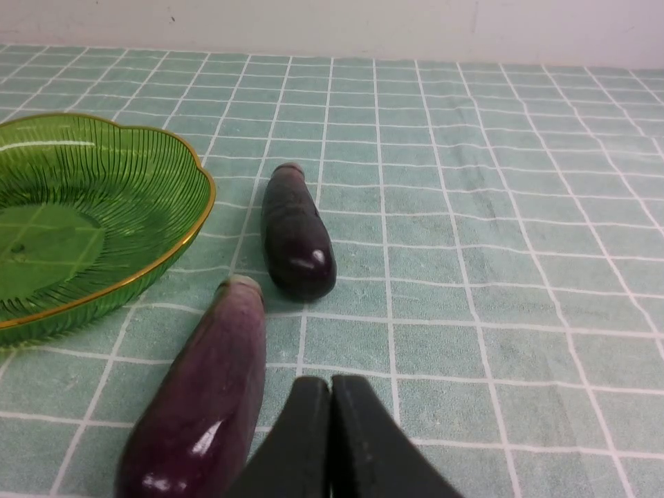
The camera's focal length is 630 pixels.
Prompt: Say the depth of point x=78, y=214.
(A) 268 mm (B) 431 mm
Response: (B)

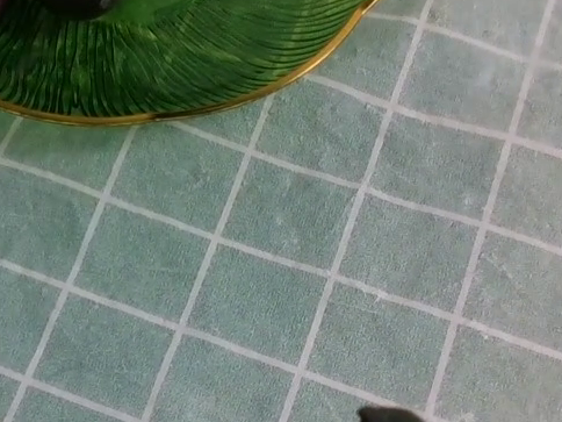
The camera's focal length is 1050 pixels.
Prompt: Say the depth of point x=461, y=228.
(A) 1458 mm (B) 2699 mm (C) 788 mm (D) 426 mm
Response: (D)

